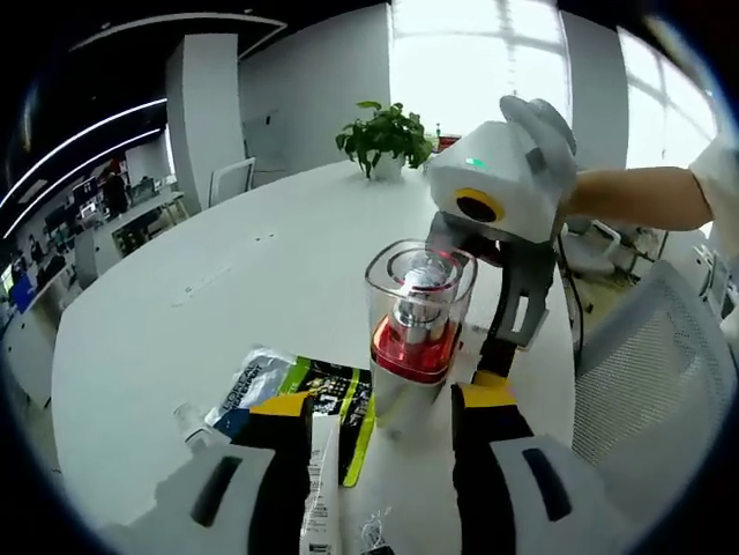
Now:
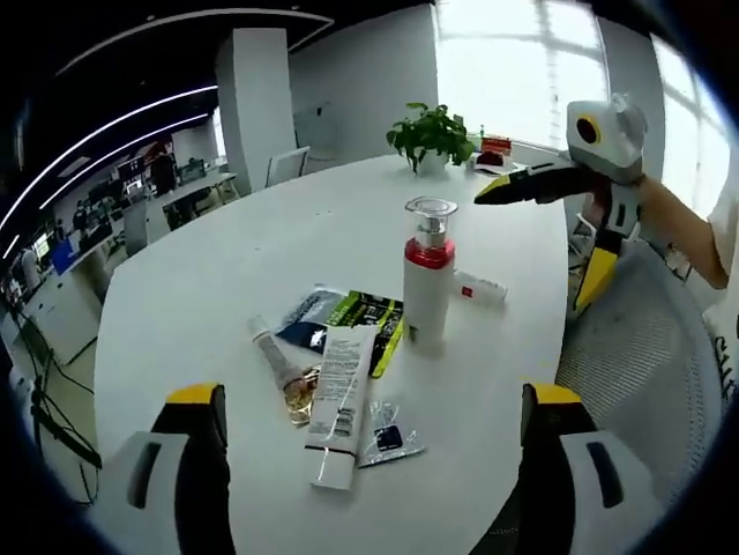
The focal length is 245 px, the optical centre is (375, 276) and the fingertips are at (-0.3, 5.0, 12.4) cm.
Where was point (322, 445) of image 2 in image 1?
out of view
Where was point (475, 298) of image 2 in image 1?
[467, 352]
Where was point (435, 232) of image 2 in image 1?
[425, 324]
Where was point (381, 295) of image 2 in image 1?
[340, 363]
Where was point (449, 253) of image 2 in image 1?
[445, 360]
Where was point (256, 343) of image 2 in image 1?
[189, 447]
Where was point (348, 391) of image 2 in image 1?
[316, 523]
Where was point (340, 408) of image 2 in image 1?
[311, 545]
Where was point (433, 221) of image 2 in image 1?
[425, 309]
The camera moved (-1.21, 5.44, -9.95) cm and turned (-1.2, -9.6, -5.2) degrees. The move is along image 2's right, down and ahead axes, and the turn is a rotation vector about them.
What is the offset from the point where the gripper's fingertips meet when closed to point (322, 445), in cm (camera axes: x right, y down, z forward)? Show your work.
In image 1: out of view, so can't triangulate
Estimated depth ~ 15.9 cm
Right of the camera ~ -4.2 cm
Down from the camera ~ 13.6 cm
From the fingertips = (right, down, depth) - fingertips = (-4.2, 13.6, 15.9) - (-0.3, 5.0, 12.4) = (-3.9, 8.6, 3.5) cm
Would closing now pinch that exact spot? no
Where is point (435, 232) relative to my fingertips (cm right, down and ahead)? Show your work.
In image 1: (425, 324)
Lens distortion: small
With the camera's turn undone = (425, 324) rotated by (1.2, 9.6, 5.2) degrees = (465, 327)
Disparity in y = 327 - 232 = 95 px
Pixels from centre = 327 - 276 = 51 px
Depth = (focal length * move down - pixels from centre * move ahead) / disparity = (245 * 5.44 - 51 * (-9.95)) / 95 = (1332.8 - (-507.45)) / 95 = 1840.25 / 95 = 19.4 cm
Right of the camera ~ 5.0 cm
Down from the camera ~ -3.6 cm
From the fingertips = (right, down, depth) - fingertips = (5.0, -3.6, 19.4) - (-0.3, 5.0, 12.4) = (5.3, -8.6, 7.0) cm
Would closing now pinch that exact spot? no
